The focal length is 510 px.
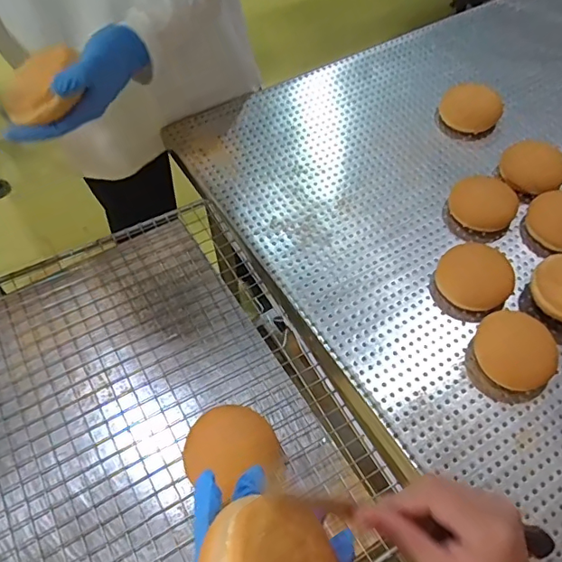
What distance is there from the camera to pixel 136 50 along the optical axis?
1.955 ft

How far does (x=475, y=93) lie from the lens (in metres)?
0.869

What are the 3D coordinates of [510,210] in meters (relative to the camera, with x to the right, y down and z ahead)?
(0.345, -0.104, 0.761)

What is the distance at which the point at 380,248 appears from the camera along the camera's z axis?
0.749m

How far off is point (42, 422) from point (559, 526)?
581 millimetres

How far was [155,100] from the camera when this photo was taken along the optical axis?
2.668ft

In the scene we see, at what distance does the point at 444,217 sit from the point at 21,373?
62.1 centimetres

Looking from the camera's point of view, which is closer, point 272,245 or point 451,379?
point 451,379

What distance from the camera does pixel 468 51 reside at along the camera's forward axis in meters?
1.014

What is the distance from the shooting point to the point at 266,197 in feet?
2.590

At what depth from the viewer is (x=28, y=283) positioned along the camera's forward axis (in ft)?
2.302

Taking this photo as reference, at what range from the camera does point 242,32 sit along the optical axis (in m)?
0.879

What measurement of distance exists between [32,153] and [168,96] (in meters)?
1.566

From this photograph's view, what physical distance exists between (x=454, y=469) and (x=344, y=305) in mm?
241

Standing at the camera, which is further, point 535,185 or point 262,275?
point 535,185

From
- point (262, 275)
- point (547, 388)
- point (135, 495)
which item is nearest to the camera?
point (135, 495)

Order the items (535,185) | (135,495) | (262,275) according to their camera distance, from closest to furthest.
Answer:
(135,495)
(262,275)
(535,185)

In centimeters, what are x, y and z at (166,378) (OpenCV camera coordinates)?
(-13.8, 11.8, 62.0)

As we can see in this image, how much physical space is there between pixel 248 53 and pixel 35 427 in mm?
698

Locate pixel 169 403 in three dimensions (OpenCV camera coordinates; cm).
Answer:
(-13.1, 14.5, 60.0)

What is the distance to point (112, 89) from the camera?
1.917 feet

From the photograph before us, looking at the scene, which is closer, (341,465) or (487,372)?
(341,465)

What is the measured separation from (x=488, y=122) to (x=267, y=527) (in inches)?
32.37
